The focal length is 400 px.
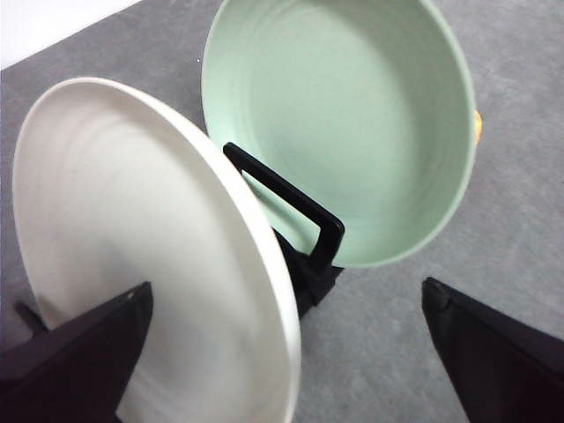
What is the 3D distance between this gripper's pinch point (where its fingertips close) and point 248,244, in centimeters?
2.9

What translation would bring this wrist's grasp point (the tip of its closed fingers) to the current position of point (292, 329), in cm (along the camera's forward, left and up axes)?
(0.5, -0.1, -1.3)

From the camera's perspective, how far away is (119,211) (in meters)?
0.210

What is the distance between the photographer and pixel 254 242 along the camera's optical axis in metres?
0.143

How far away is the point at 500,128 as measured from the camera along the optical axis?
41.2 centimetres

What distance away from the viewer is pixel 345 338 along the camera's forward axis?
29.3 centimetres

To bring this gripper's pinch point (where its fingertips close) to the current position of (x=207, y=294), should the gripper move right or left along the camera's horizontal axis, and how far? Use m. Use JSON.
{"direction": "left", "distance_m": 0.036}

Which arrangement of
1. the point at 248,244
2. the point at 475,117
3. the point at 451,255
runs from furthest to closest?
the point at 451,255
the point at 475,117
the point at 248,244

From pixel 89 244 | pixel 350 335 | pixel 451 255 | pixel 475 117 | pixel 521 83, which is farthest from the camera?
pixel 521 83

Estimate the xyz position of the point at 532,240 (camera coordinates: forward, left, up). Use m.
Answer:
(0.343, -0.208, -0.024)

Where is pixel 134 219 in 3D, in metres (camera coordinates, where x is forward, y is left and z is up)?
(0.203, 0.078, -0.004)

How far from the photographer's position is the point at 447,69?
19.7 cm

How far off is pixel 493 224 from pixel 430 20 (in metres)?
0.220

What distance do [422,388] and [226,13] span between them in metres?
0.283

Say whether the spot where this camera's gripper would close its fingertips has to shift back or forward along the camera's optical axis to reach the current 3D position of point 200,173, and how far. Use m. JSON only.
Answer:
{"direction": "forward", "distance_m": 0.035}

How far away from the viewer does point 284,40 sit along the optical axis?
262 mm

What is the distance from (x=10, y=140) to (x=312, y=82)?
0.300 metres

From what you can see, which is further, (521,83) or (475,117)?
(521,83)

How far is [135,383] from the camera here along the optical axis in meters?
0.221

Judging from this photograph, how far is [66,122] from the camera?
8.24 inches

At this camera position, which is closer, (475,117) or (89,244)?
(475,117)

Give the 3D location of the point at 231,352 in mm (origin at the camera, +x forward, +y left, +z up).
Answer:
(179, 26, -63)

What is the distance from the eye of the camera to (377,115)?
24.5 centimetres

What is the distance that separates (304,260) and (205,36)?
1.058ft

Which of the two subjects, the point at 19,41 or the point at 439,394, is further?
the point at 19,41

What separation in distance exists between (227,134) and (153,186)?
0.130m
